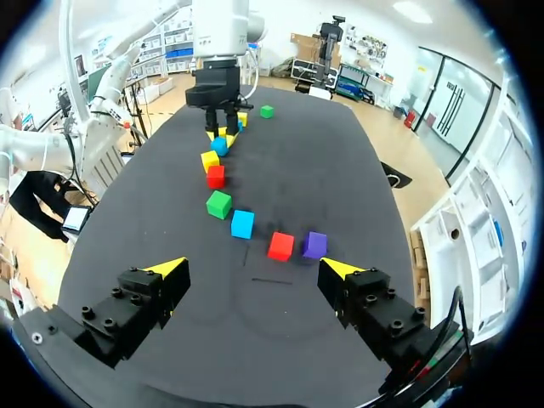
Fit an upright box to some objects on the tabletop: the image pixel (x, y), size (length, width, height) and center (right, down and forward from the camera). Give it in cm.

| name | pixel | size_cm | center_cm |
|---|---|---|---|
| red cube | [280, 248] | [3.1, 3.0, 2.9] | [1.2, 6.4, 25.3] |
| purple cube | [315, 244] | [3.3, 3.1, 2.9] | [6.3, 6.4, 26.1] |
| blue cube | [242, 222] | [3.3, 3.0, 3.0] | [-4.3, 3.4, 26.6] |

